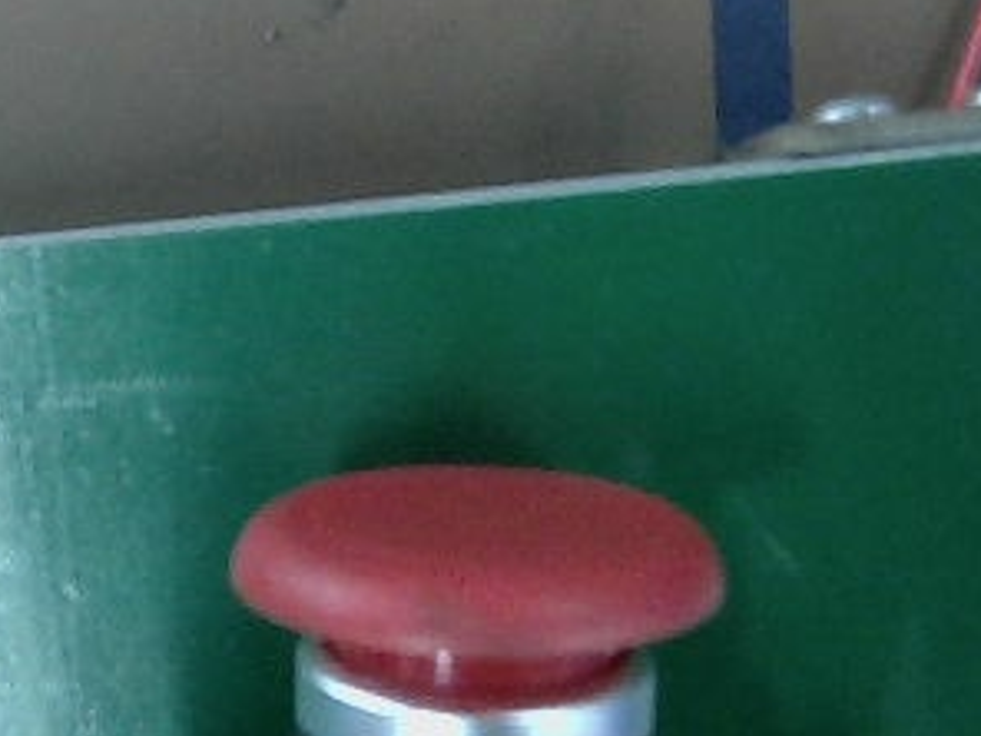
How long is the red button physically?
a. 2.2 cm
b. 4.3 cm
b
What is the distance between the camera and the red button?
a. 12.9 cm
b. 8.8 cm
a
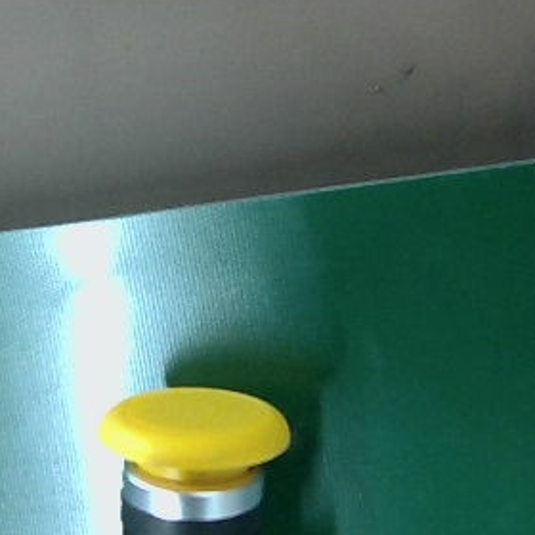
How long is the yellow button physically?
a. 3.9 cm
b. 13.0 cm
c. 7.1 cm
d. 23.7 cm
a
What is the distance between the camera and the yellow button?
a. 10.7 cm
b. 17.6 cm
b
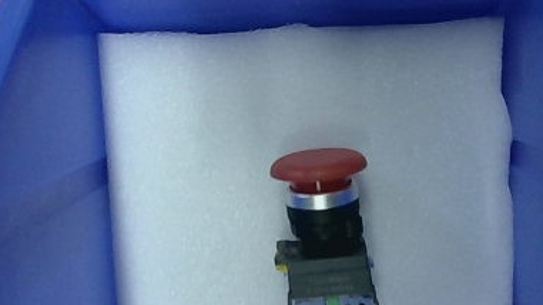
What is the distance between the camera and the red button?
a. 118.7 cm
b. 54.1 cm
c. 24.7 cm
c
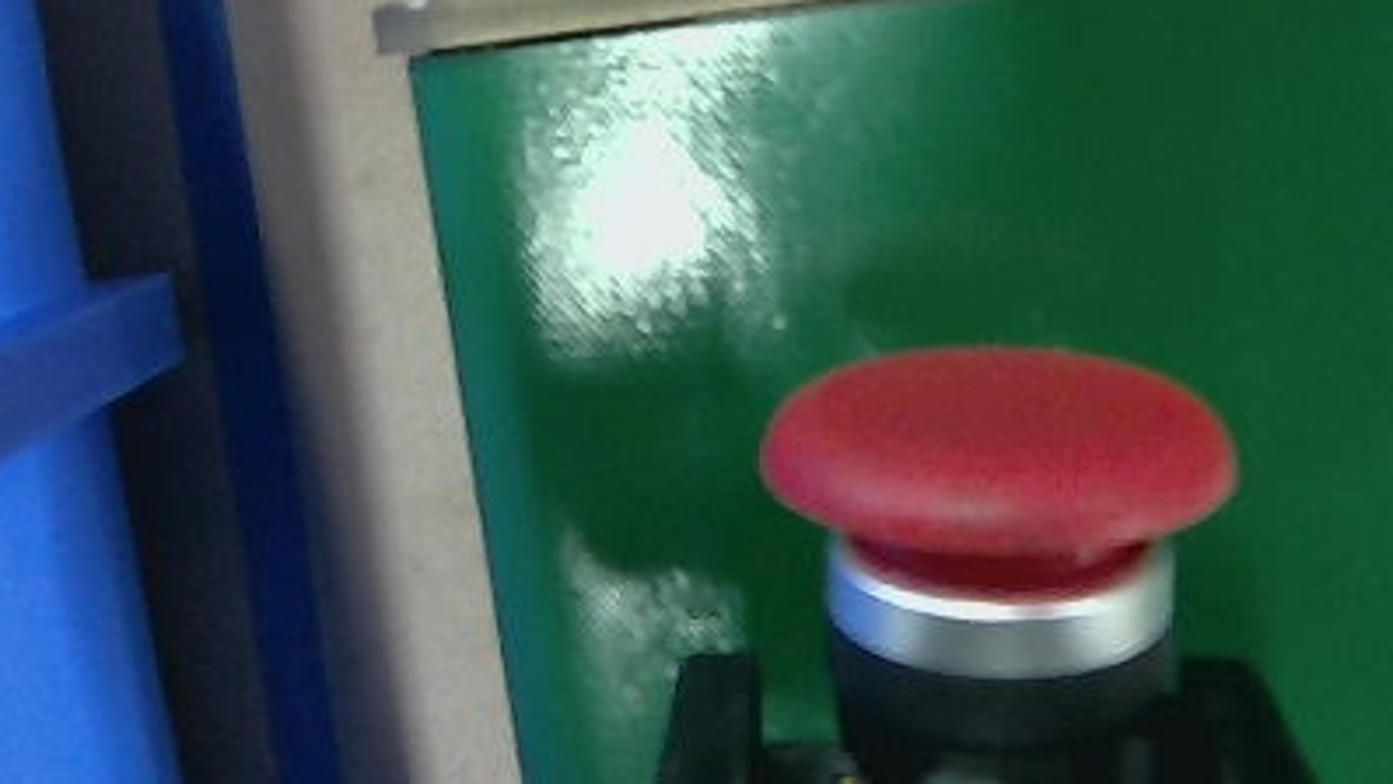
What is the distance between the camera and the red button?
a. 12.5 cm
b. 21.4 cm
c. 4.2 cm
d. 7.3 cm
a
